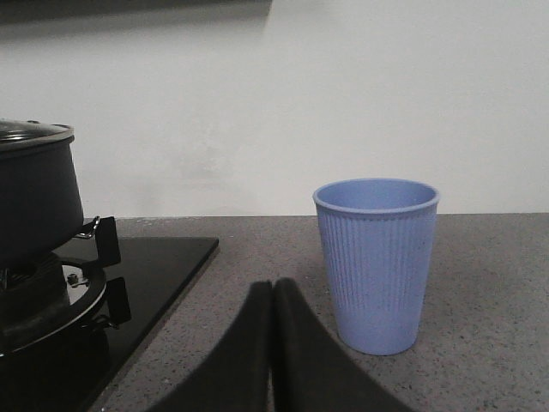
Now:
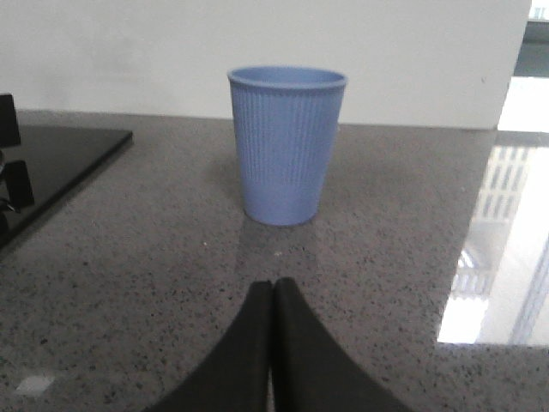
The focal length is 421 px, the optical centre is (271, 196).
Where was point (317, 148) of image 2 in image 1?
[415, 272]
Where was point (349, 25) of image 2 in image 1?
[428, 119]
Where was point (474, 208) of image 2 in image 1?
out of view
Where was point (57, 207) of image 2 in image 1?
[152, 331]
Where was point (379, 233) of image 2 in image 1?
[496, 363]
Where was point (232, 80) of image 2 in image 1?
[318, 203]
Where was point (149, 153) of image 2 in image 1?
[235, 262]
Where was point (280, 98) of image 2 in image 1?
[372, 226]
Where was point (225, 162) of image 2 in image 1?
[310, 270]
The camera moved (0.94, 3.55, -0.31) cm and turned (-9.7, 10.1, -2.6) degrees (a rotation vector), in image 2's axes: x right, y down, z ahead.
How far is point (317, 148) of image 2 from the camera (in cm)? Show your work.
Same point in image 1: (415, 272)
Lens distortion: small
Without the rotation = (415, 272) rotated by (9.7, -10.1, 2.6) degrees = (333, 203)
Parallax in y = 203 - 148 = 55 px
Pixels from centre = 203 - 196 = 7 px
Depth = (focal length × move down - pixels from centre × move ahead) / parallax = (421 × 3.55 - 7 × (-0.31)) / 55 = (1494.55 - (-2.17)) / 55 = 1496.72 / 55 = 27.2 cm
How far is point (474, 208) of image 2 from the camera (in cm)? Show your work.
Same point in image 1: out of view, so can't triangulate
Depth by eye ≈ 35.5 cm
